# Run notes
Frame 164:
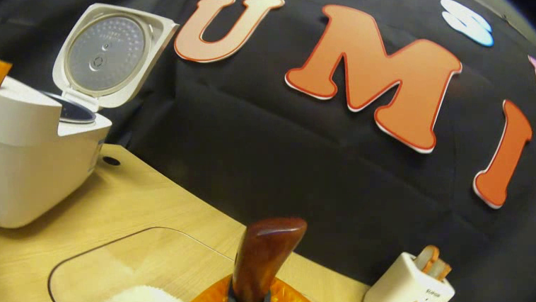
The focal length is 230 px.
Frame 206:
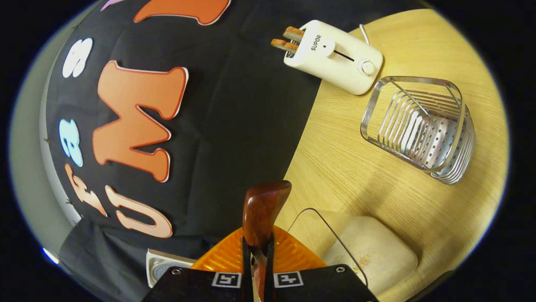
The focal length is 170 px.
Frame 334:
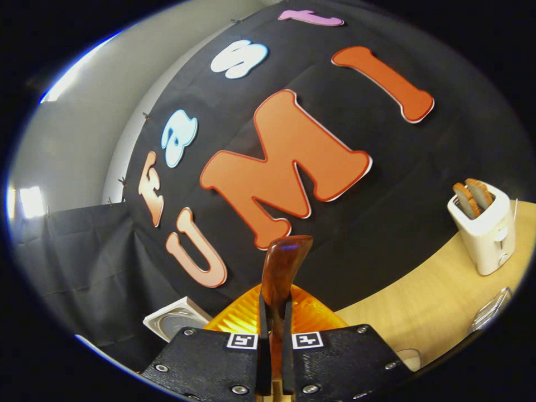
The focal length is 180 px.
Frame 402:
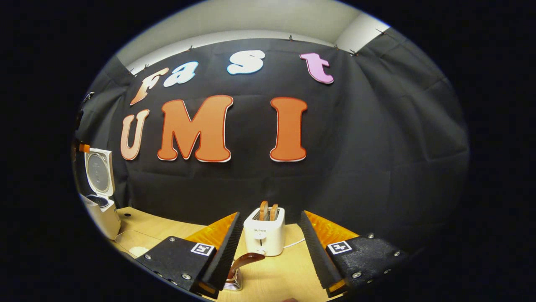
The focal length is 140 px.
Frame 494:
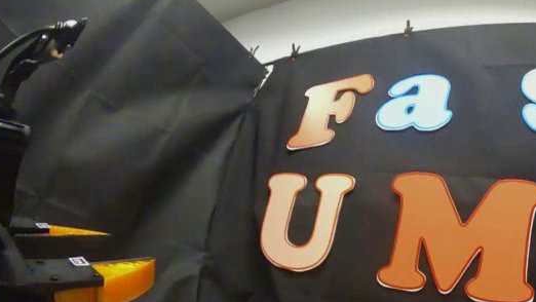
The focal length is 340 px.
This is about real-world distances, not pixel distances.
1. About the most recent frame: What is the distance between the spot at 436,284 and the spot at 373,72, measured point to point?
about 78.1 cm
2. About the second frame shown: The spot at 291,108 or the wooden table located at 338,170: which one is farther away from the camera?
the spot at 291,108
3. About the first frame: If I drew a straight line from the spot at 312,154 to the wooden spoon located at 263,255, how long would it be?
about 39.2 cm
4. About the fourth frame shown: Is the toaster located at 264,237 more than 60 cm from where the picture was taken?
no
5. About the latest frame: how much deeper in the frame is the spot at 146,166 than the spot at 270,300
about 26.1 cm
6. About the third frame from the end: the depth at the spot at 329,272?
about 40.6 cm
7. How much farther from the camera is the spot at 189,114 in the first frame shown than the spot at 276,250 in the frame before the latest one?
24.7 cm
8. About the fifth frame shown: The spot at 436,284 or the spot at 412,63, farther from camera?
the spot at 412,63
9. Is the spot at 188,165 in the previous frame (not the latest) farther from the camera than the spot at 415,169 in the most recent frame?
no
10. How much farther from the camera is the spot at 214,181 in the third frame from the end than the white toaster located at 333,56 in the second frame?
23.6 cm
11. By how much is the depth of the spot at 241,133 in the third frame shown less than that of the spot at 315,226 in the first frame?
6.6 cm
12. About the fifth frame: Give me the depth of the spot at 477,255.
about 50.7 cm
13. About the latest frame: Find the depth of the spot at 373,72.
about 102.7 cm
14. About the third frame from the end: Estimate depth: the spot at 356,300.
about 41.8 cm
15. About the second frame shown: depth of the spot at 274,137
about 47.6 cm
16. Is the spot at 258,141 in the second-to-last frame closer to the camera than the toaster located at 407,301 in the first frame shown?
no
